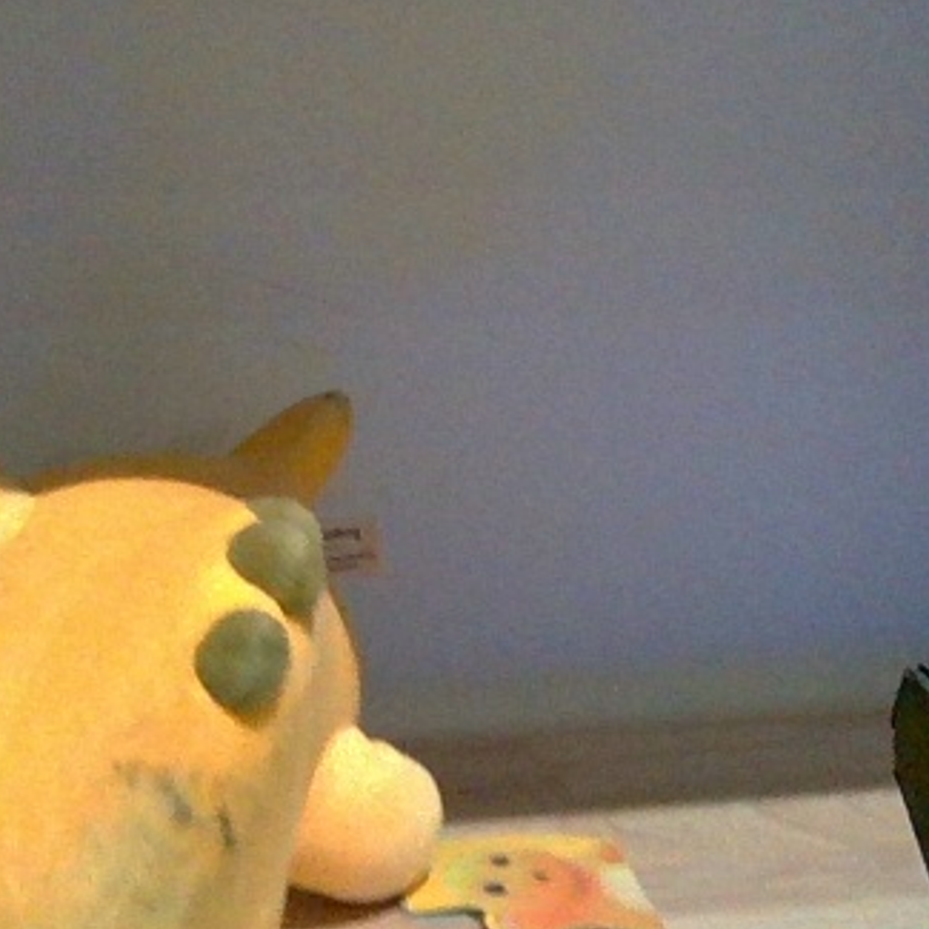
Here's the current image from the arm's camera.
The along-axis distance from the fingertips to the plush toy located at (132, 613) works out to 0.117 metres.
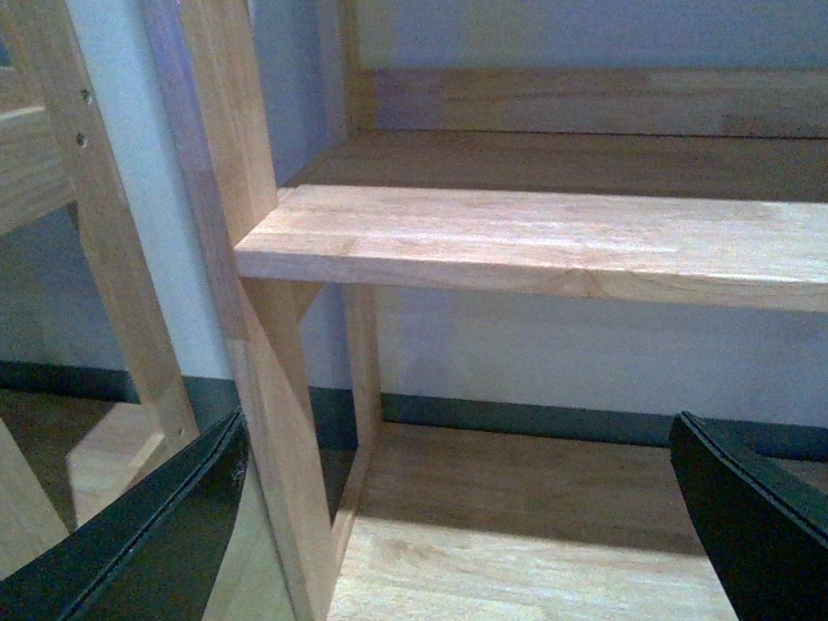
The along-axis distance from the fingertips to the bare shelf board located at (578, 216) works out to 0.218 metres.
